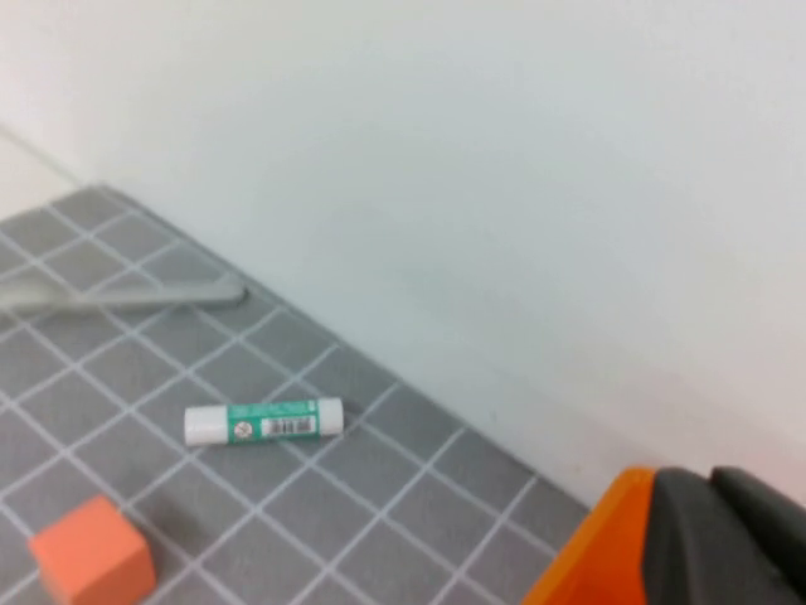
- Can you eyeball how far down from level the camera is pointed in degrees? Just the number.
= 41
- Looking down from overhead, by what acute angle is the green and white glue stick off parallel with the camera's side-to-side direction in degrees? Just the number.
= 10
